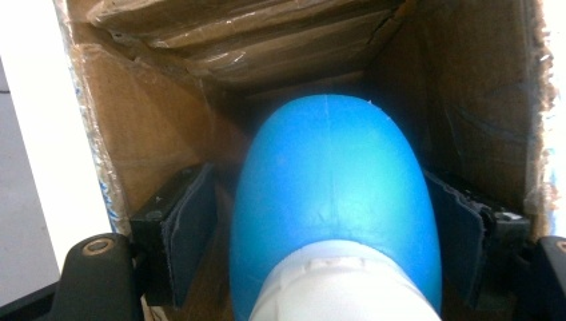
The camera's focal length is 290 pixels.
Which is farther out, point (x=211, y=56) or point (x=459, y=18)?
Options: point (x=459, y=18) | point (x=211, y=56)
point (x=211, y=56)
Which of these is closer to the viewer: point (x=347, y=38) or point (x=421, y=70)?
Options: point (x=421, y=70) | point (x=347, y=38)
point (x=421, y=70)
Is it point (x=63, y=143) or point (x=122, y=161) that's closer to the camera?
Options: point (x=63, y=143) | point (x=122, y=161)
point (x=122, y=161)
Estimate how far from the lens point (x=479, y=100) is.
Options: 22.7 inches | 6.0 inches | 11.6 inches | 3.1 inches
3.1 inches
